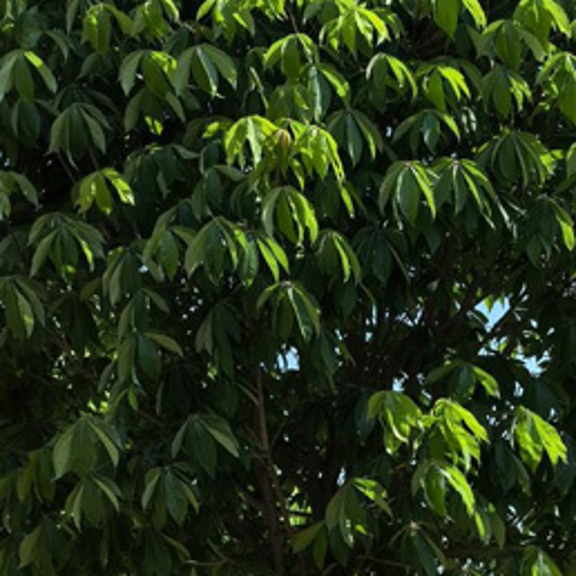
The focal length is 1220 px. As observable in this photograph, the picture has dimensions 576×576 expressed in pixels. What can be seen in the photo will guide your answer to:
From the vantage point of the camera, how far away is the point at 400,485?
6.56 m

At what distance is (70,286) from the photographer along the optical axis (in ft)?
22.4

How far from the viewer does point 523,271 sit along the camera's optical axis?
23.4 feet

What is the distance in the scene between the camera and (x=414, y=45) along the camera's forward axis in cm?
722

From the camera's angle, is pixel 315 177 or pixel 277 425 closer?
pixel 315 177

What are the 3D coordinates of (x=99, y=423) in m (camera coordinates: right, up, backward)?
(-0.89, -0.64, -5.81)

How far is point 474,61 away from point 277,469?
115 inches

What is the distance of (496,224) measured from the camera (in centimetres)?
665

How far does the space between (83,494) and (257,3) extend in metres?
2.62

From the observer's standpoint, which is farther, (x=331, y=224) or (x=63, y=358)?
(x=63, y=358)

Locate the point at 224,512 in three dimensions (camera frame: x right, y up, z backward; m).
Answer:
(-0.41, -1.44, -7.76)

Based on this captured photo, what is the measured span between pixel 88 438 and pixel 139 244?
1.10 metres

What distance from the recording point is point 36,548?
637cm

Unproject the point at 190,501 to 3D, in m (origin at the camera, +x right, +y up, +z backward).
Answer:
(-0.48, -1.05, -5.96)

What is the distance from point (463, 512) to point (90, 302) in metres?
2.42

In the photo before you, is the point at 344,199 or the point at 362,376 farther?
the point at 362,376

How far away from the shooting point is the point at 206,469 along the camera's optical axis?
5925mm

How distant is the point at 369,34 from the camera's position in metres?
6.23

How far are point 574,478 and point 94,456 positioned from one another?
106 inches

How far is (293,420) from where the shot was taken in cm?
749

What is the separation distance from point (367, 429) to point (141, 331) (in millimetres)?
1250
